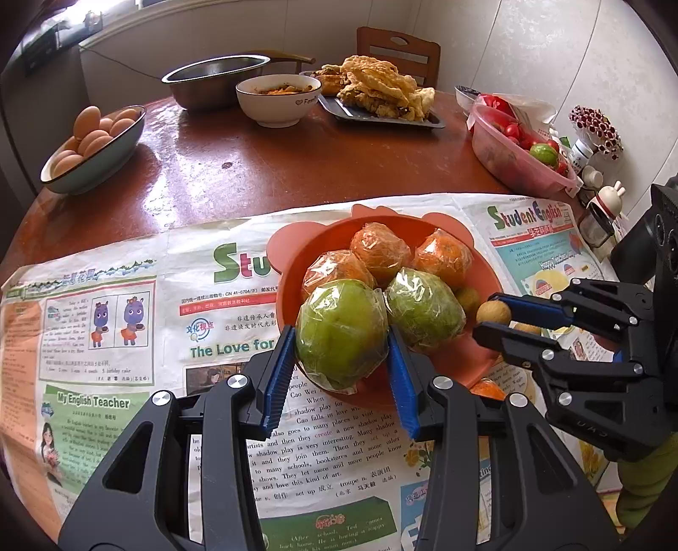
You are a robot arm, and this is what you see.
Q1. The steel bowl at (206,84) sits toward which compass direction, west or east, if this photo was taken with the camera level and looking south?
A1. east

Q2. If the steel bowl at (206,84) were slid straight up to the top edge of the photo, would it still be in the right half?
A2. no

